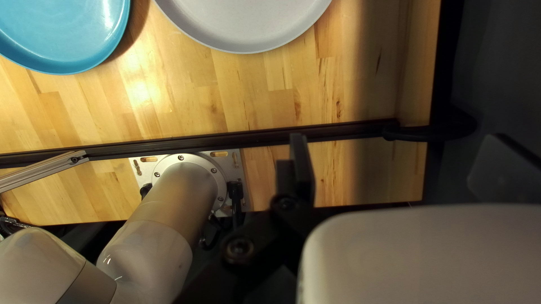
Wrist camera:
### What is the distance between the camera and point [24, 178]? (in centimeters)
41.4

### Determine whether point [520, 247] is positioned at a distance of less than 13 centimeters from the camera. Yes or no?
yes

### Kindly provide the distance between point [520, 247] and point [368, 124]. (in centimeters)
38.3

